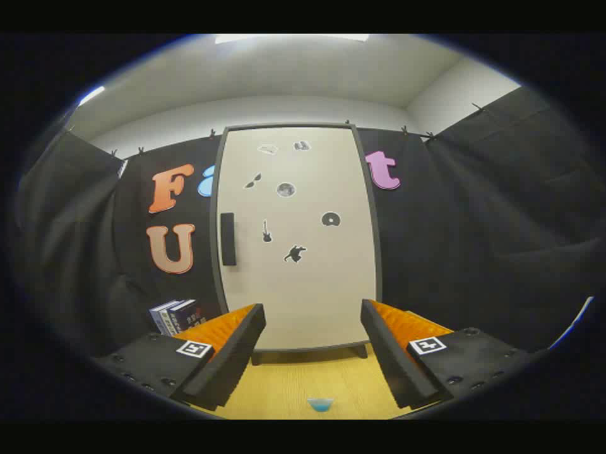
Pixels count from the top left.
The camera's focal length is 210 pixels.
Q: Let me know whether the shut cabinet exceeds 20cm in width.
[A] No
[B] Yes
A: B
Q: camera to the shut cabinet distance pls
[A] 79cm
[B] 46cm
A: B
